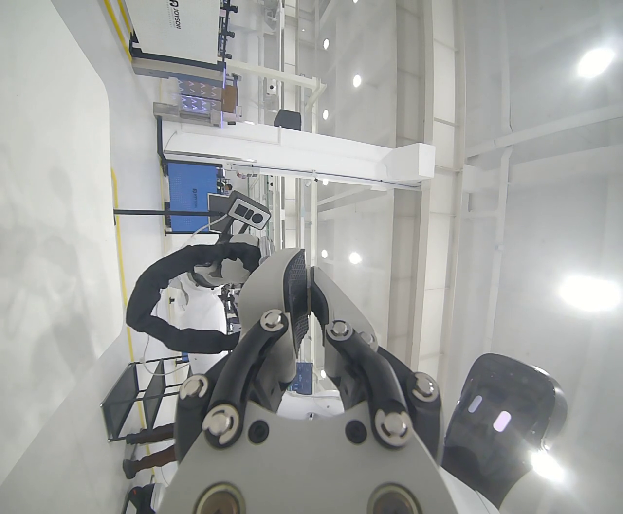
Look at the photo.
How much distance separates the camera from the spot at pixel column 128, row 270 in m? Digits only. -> 2.54
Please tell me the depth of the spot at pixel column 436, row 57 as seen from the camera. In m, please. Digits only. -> 3.57
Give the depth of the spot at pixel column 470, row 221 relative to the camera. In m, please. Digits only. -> 3.84
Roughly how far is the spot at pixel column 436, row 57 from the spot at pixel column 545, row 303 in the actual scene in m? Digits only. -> 4.20
